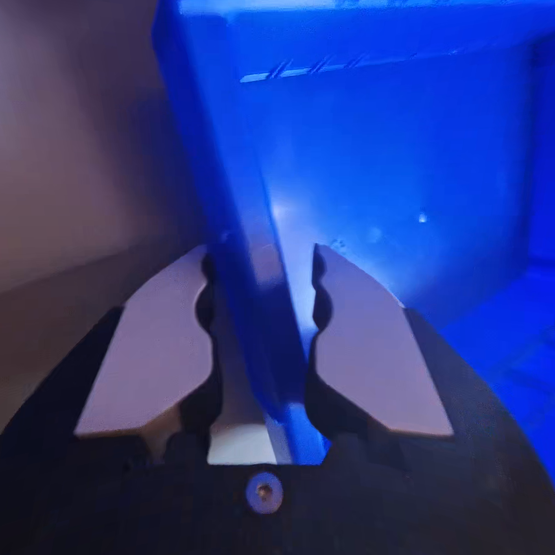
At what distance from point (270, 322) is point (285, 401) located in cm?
3.2

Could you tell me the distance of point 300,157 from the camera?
0.158 meters

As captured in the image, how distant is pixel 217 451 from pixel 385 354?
0.132m

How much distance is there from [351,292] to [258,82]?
10.4 cm

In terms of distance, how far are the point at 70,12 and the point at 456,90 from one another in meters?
0.211

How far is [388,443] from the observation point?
0.209 ft

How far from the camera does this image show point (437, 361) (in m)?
0.079

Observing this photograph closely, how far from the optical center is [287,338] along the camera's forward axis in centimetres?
11.2

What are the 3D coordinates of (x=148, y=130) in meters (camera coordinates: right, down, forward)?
(-0.052, -0.059, 0.123)

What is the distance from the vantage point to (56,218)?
0.114m

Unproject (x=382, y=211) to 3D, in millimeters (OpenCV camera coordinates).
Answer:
(63, -40, 194)

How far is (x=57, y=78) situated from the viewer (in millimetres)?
105

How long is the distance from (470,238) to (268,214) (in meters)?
0.207

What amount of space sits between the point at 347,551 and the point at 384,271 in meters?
0.175

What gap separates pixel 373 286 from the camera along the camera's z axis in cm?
10.4

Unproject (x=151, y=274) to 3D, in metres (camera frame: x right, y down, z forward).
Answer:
(-0.055, -0.001, 0.135)

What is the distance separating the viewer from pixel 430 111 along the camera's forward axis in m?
0.196

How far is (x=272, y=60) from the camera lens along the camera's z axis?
0.122 m
